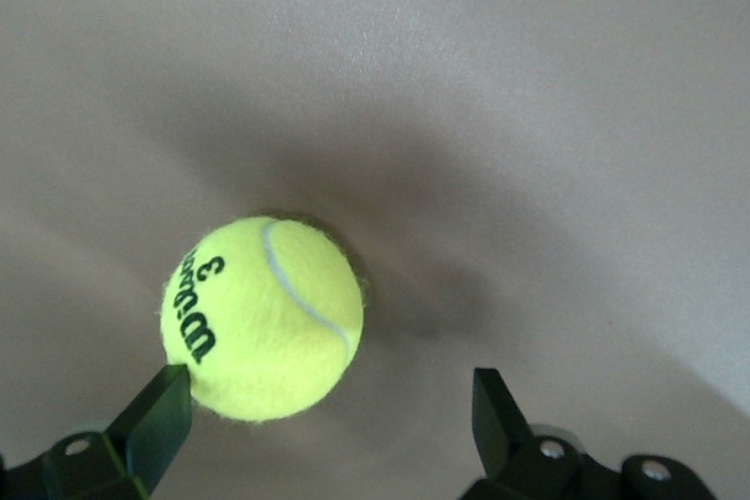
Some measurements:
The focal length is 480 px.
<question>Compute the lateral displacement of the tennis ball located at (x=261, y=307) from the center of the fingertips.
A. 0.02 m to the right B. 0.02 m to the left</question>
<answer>B</answer>
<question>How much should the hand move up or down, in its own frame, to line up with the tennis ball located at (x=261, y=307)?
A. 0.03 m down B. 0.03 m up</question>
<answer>B</answer>
